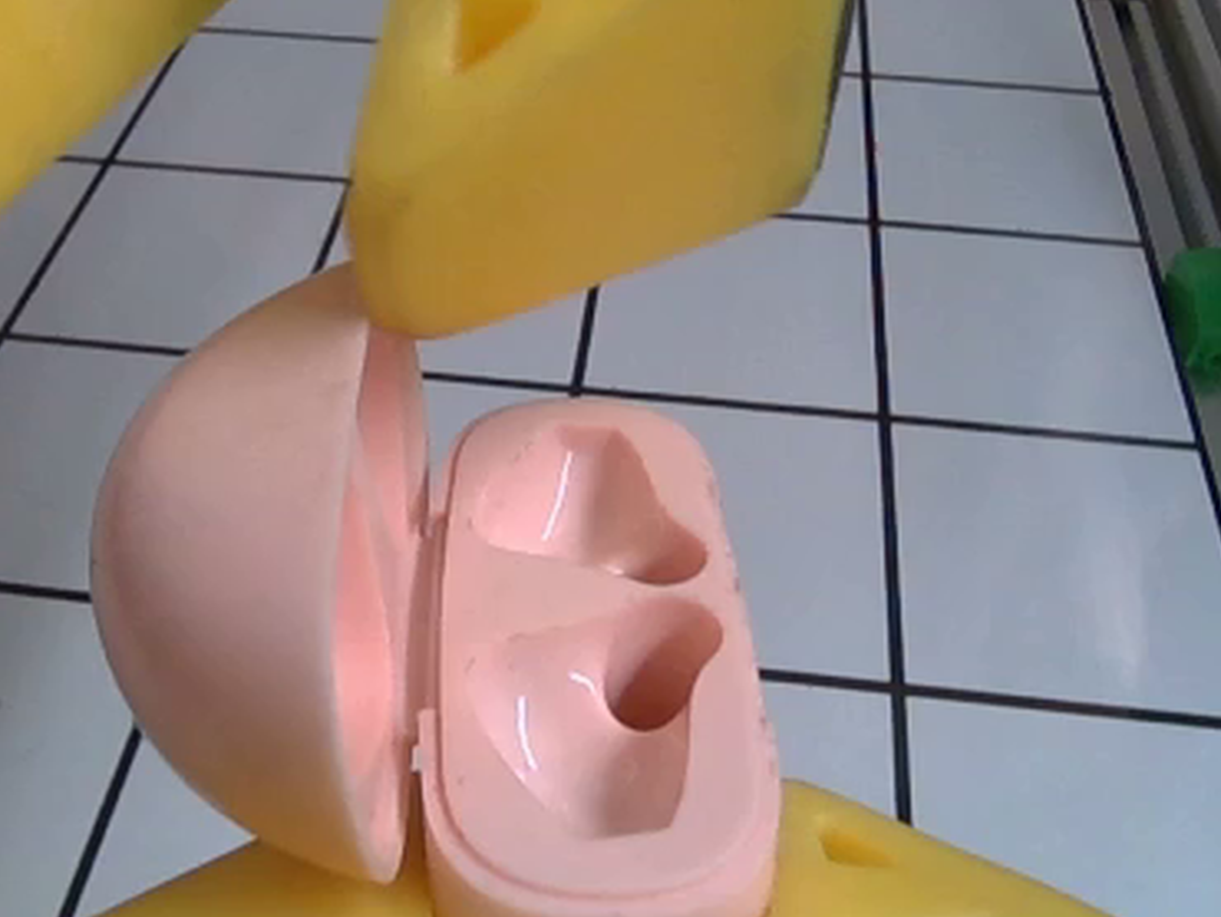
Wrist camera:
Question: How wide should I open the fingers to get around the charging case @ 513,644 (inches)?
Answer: It measures about 1.7 inches.

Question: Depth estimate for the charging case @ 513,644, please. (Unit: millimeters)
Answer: The depth is 79 millimeters.

